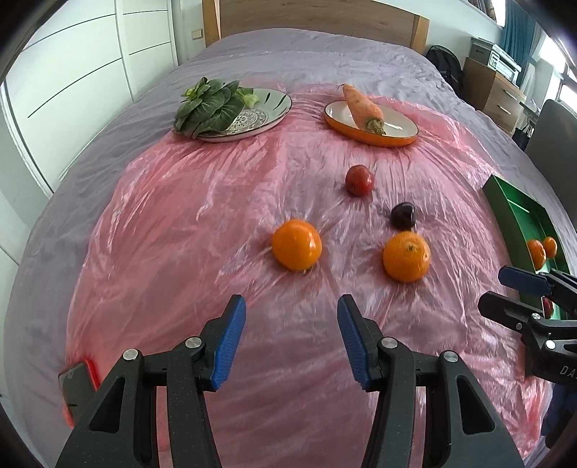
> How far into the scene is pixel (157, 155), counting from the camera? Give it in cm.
24.1
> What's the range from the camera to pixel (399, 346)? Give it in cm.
7.3
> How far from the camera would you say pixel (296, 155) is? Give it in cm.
25.6
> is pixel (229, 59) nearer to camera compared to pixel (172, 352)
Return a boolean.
false
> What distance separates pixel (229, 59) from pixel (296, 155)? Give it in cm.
83.3
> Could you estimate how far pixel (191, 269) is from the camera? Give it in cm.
16.8
